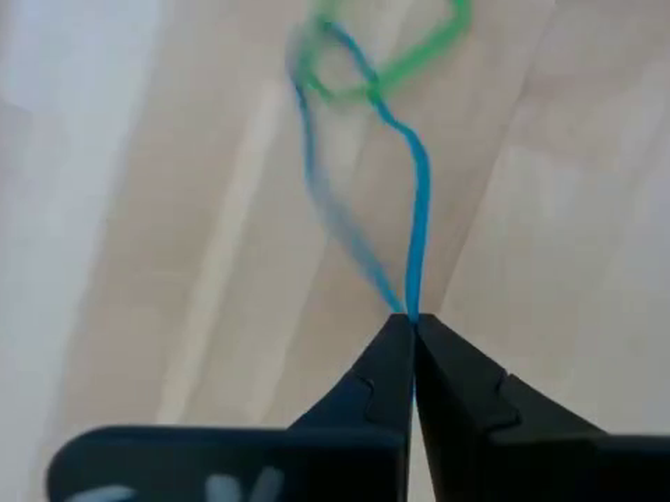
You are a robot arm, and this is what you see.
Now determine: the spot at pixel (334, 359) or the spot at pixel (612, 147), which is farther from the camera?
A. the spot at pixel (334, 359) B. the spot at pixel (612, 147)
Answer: A
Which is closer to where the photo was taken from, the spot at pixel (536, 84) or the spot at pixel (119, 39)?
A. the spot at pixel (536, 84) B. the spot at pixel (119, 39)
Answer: A
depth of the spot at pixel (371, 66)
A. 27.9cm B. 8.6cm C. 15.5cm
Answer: C
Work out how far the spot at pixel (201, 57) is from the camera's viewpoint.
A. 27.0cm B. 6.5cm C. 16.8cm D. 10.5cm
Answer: C
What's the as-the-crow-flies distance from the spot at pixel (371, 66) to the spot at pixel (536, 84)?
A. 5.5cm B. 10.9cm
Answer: A
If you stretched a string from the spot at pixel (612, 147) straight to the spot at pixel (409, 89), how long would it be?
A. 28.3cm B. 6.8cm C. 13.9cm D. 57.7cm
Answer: B
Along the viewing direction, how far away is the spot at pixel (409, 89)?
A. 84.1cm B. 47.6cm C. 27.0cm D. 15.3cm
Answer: D
